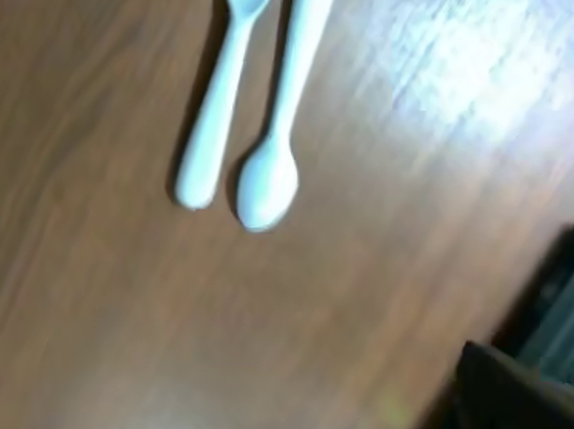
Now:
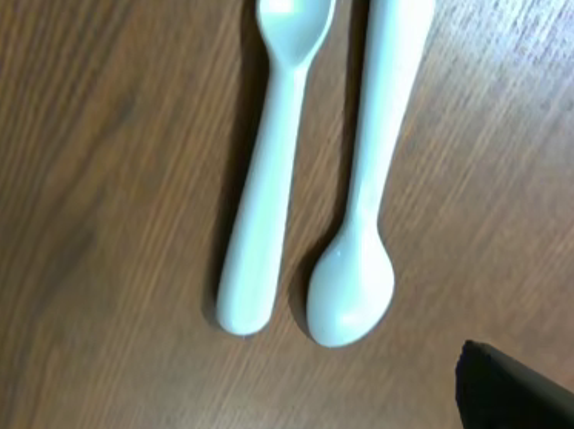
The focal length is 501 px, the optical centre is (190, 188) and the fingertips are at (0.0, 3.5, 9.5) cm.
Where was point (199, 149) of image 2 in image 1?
[177, 70]
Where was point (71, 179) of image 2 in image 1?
[89, 77]
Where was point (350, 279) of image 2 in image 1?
[268, 176]
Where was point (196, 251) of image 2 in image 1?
[166, 142]
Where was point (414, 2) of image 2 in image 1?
out of view
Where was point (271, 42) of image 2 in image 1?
[232, 2]
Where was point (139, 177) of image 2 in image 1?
[135, 84]
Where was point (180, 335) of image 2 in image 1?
[148, 205]
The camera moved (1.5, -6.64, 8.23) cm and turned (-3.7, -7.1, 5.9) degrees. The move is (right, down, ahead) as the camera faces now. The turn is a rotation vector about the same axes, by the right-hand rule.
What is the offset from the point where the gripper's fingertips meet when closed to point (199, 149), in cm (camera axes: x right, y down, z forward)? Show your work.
Match in image 1: (177, 70)
Lens distortion: small
With the camera's turn undone = (177, 70) rotated by (3.7, 7.1, -5.9) degrees = (225, 34)
Shift in y = 34 - 149 = -115 px
Pixels from centre = 34 - 188 = -154 px
Depth = (focal length · move down - pixels from centre · move ahead) / shift = (501 · (-6.64) - (-154) · 8.23) / (-115) = (-3326.64 - (-1267.42)) / (-115) = -2059.22 / (-115) = 17.9 cm
Right of the camera = (x - centre x) · depth / focal length = (199 - 190) · 17.9 / 501 = 0.3 cm
Down from the camera = (y - centre y) · depth / focal length = (149 - 188) · 17.9 / 501 = -1.4 cm
Offset = (right, down, depth) - fingertips = (0.3, -1.4, 17.9) - (0.0, 3.5, 9.5) = (0.3, -4.9, 8.4) cm
Is that point where the fingertips would close? no
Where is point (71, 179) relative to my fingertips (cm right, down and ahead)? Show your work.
Match in image 1: (89, 77)
Lens distortion: small
With the camera's turn undone = (89, 77) rotated by (3.7, 7.1, -5.9) degrees = (139, 53)
Shift in y = 53 - 179 = -126 px
Pixels from centre = 53 - 188 = -135 px
Depth = (focal length · move down - pixels from centre · move ahead) / shift = (501 · (-6.64) - (-135) · 8.23) / (-126) = (-3326.64 - (-1111.05)) / (-126) = -2215.59 / (-126) = 17.6 cm
Right of the camera = (x - centre x) · depth / focal length = (71 - 190) · 17.6 / 501 = -4.2 cm
Down from the camera = (y - centre y) · depth / focal length = (179 - 188) · 17.6 / 501 = -0.3 cm
Offset = (right, down, depth) - fingertips = (-4.2, -0.3, 17.6) - (0.0, 3.5, 9.5) = (-4.2, -3.8, 8.1) cm
Is that point where the fingertips would close? no
